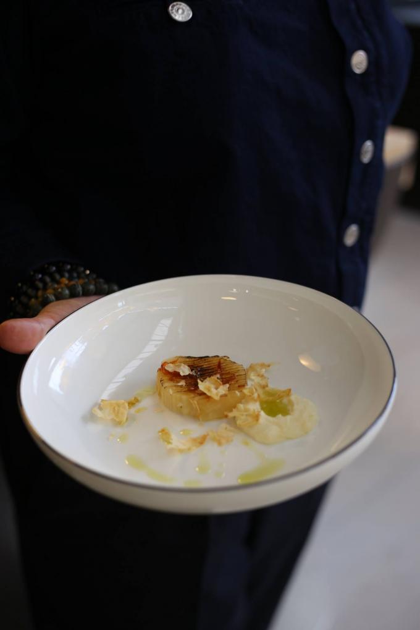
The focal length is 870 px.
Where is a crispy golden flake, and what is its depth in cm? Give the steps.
Pixel: (180, 443)
Edge pixels: (160, 438), (203, 443)
Size in pixels = √((203 - 160)² + (443 - 438)²) = 43 px
True size ≈ 2.4 cm
Depth = focal length × true size / size in pixels = 870 × 2.4 / 43 = 48.6 cm
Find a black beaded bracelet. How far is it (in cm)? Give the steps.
Pixel: (56, 287)
Edge pixels: (9, 300), (114, 282)
Size in pixels = √((114 - 9)² + (300 - 282)²) = 107 px
True size ≈ 7.2 cm
Depth = focal length × true size / size in pixels = 870 × 7.2 / 107 = 58.5 cm
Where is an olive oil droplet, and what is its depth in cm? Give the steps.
Pixel: (147, 469)
Edge pixels: (126, 457), (172, 482)
Size in pixels = √((172 - 126)² + (482 - 457)²) = 52 px
True size ≈ 2.8 cm
Depth = focal length × true size / size in pixels = 870 × 2.8 / 52 = 46.8 cm
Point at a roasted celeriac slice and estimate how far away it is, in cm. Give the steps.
Pixel: (201, 385)
Edge pixels: (156, 385), (246, 386)
Size in pixels = √((246 - 156)² + (386 - 385)²) = 90 px
True size ≈ 5.2 cm
Depth = focal length × true size / size in pixels = 870 × 5.2 / 90 = 50.3 cm
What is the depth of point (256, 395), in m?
0.511
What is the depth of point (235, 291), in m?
0.563
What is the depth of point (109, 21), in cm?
58.0
